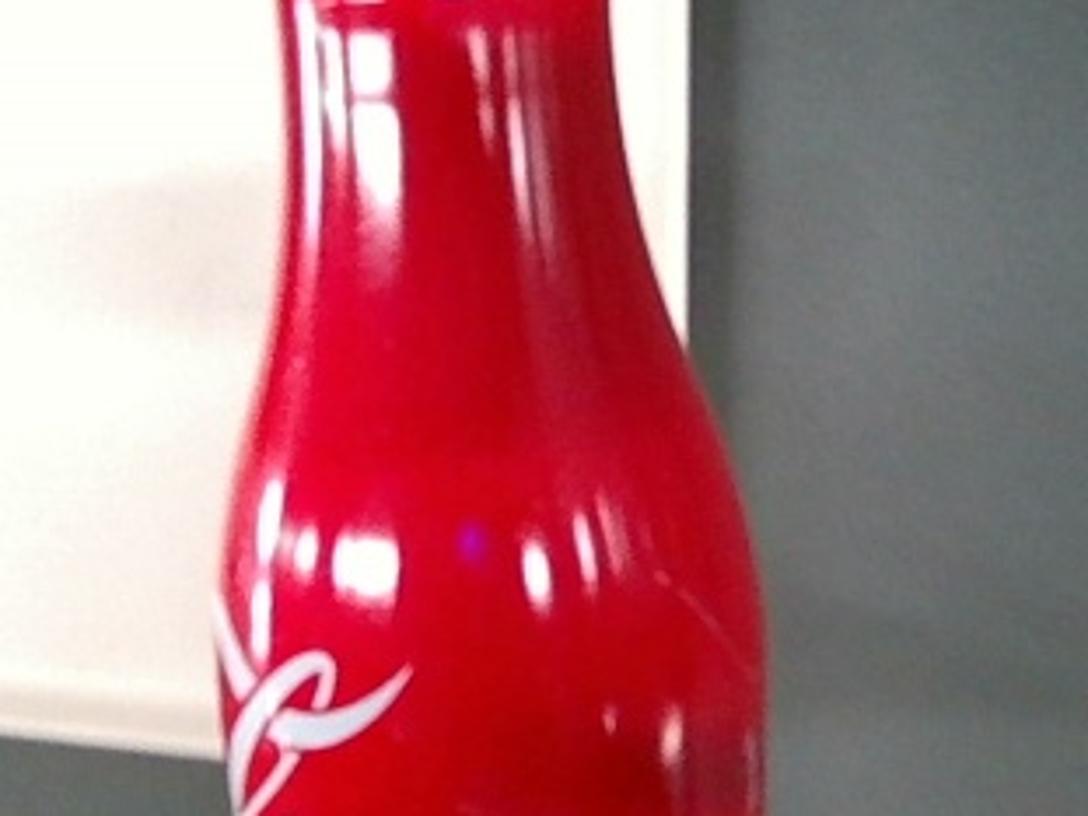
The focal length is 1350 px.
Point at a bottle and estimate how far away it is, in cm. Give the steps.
Pixel: (491, 642)
Edge pixels: (232, 495), (736, 495)
Size in the image = 736 − 232 = 504 px
Physical size ≈ 4.3 cm
Distance from the camera = focal length × physical size ÷ size in the image = 1350 × 4.3 ÷ 504 = 11.5 cm
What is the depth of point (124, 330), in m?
0.292
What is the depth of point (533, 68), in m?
0.102
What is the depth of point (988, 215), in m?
0.252
